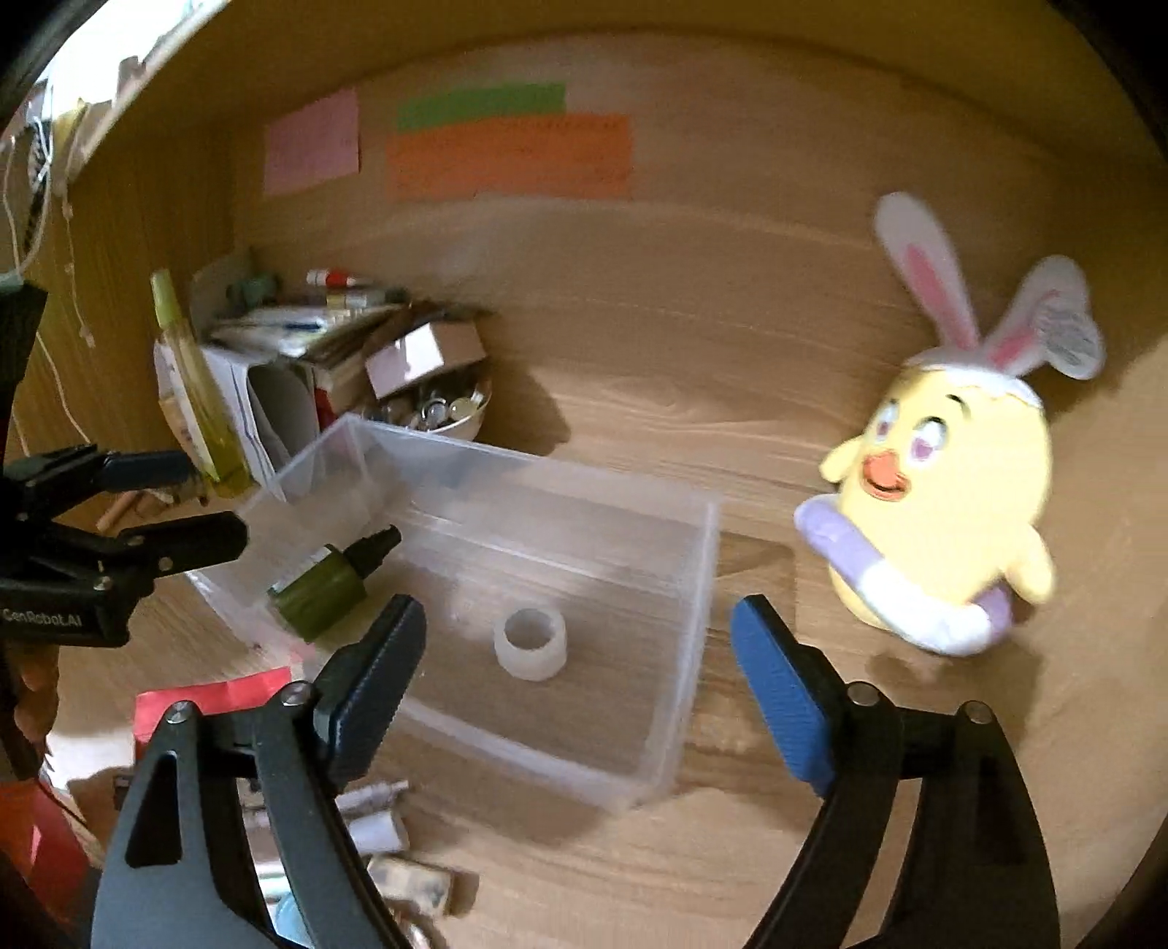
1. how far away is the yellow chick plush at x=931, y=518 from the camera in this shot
Looks like 17.9 cm.
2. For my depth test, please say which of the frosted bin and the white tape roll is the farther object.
Probably the frosted bin.
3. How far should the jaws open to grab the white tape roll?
Just about 3.6 cm.
